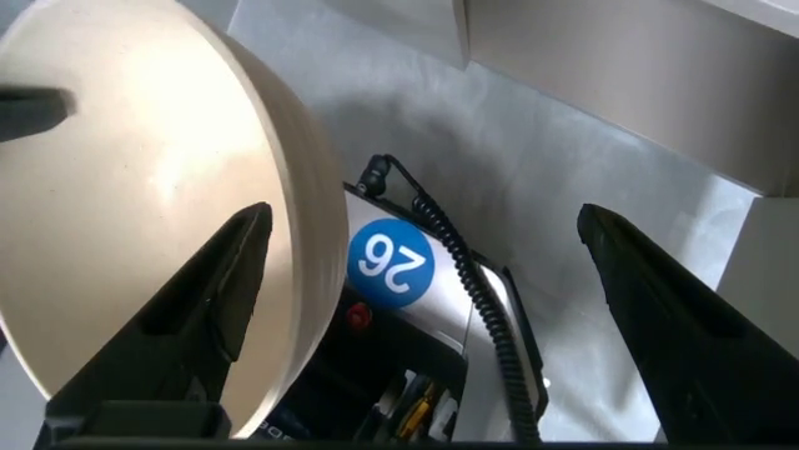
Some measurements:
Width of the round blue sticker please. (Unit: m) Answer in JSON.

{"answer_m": 0.097}

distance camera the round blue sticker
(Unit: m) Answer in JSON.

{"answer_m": 0.450}

